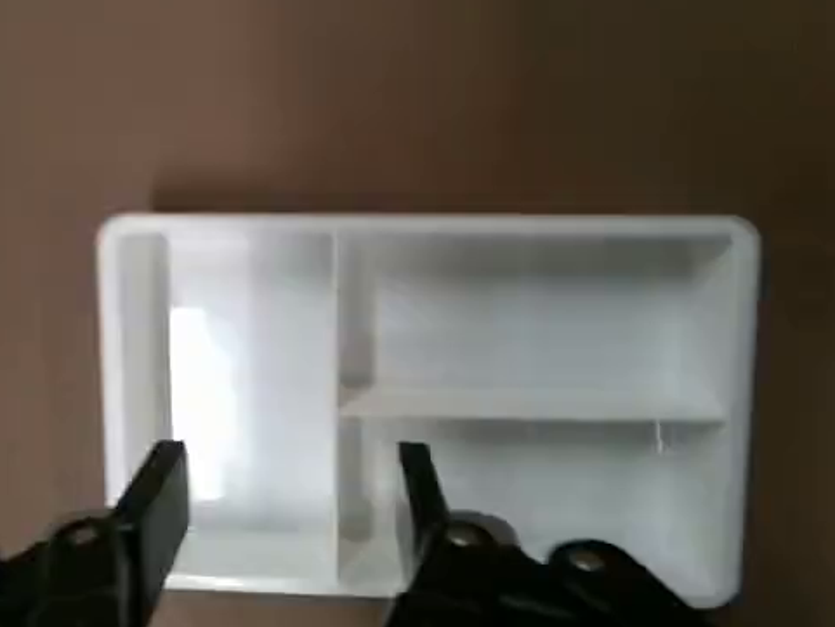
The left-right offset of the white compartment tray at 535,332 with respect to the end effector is 0.09 meters right.
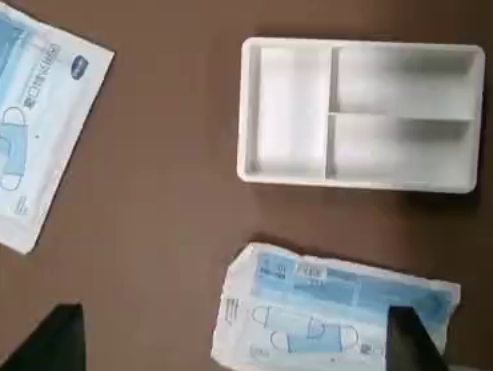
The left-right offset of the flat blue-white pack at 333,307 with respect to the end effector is 0.07 meters right.
